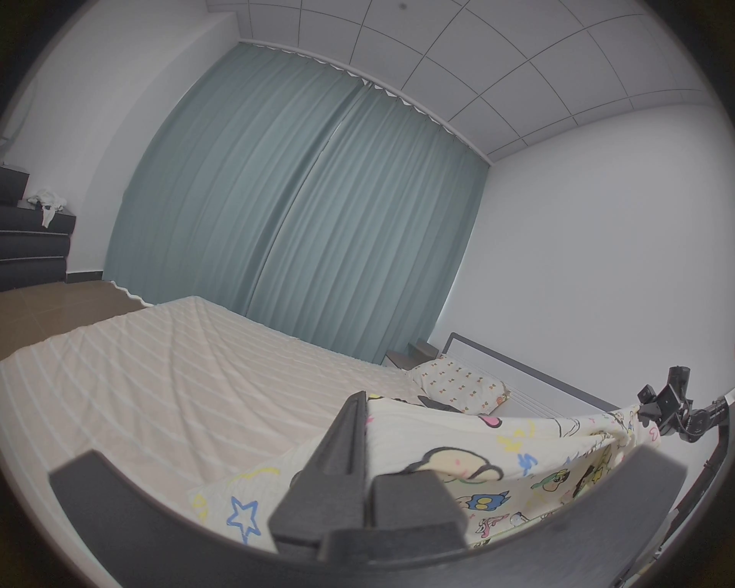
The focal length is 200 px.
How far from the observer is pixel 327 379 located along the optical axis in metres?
0.94

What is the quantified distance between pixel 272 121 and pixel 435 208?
171.8cm

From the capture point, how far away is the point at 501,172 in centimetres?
173.0

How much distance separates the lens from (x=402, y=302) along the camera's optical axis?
1.85 meters

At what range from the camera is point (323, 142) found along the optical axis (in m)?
1.43

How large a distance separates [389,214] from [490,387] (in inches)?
60.47

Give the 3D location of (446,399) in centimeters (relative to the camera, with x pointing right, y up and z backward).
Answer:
(48.9, -64.1, -107.2)

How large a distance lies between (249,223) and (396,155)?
144.3cm

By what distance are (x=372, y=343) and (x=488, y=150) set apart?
99.75 inches

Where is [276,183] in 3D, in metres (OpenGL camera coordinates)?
(-0.722, 0.885, -1.374)

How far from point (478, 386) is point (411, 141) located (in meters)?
2.20

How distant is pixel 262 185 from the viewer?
1.35m

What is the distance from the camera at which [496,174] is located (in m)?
1.80

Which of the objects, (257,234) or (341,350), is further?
(341,350)

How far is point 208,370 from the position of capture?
1.838 feet

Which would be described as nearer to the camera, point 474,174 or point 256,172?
point 256,172

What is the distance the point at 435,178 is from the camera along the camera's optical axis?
1766mm

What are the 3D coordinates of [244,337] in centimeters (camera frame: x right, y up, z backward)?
(-65.1, -22.9, -94.3)

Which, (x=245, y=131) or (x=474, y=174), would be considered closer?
(x=245, y=131)

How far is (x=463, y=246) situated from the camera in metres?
1.94

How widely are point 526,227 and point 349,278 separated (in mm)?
1541
